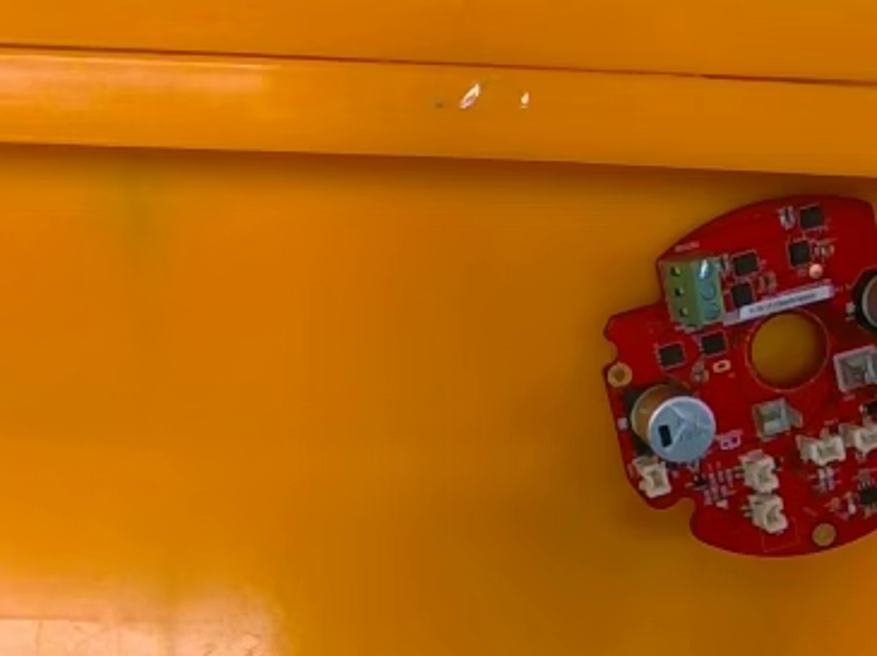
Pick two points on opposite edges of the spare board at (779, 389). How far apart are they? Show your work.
Actual size ≈ 9.0 cm
Endpoints: (779, 200), (779, 553)
Size in pixels = 553 − 200 = 353 px
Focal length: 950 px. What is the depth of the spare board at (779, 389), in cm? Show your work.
Depth = focal length × actual size / size in pixels = 950 × 9.0 / 353 = 24.2 cm
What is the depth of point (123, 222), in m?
0.226
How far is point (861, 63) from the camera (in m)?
0.156
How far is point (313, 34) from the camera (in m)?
0.153
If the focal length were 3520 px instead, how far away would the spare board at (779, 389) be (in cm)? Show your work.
Depth = focal length × actual size / size in pixels = 3520 × 9.0 / 353 = 89.7 cm
